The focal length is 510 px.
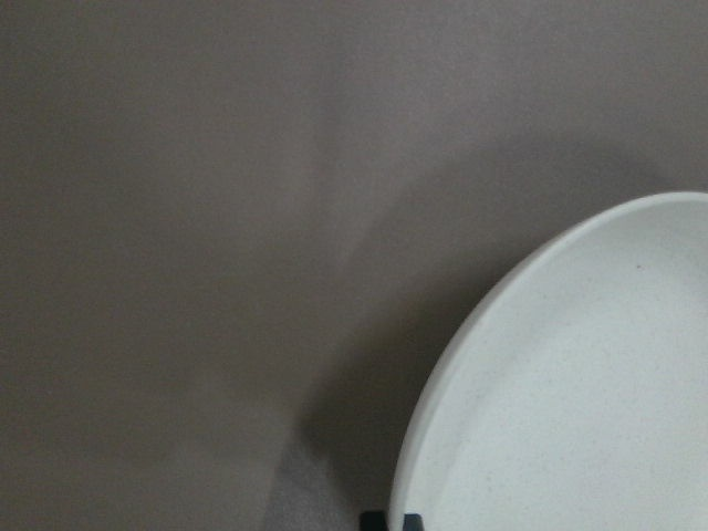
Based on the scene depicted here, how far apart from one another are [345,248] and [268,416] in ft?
0.200

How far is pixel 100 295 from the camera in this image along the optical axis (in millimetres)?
152

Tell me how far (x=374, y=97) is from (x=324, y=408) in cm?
10.5

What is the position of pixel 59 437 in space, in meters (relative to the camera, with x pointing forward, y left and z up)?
(0.153, 0.088, -0.050)

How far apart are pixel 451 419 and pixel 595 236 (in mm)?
74

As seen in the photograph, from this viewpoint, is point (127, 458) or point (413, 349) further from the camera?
point (413, 349)

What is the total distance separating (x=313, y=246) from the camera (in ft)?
0.552

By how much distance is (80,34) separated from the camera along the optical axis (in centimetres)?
14.4

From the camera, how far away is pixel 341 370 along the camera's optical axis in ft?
0.573

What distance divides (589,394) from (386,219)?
94 mm

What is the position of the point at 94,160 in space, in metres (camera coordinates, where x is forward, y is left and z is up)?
(0.149, 0.075, 0.031)

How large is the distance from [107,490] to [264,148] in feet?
0.381

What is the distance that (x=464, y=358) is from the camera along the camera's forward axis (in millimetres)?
154

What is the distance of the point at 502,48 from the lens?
181mm

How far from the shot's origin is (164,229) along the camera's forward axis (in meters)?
0.155

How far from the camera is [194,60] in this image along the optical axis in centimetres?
15.3

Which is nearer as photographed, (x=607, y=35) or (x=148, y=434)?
(x=148, y=434)

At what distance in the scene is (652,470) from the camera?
194mm

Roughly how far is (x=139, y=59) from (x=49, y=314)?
0.258 ft

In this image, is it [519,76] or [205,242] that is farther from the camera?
[519,76]

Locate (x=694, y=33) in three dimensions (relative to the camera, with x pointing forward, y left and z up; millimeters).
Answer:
(204, -136, 94)
